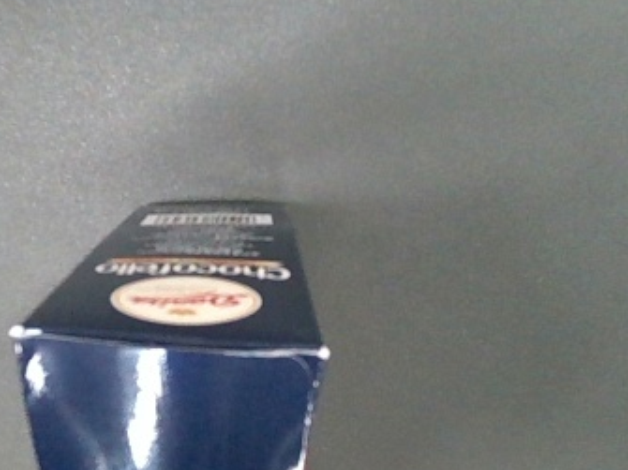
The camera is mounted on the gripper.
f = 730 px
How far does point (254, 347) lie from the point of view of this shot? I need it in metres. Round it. 0.09
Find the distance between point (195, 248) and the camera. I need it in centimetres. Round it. 14
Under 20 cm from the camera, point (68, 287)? yes
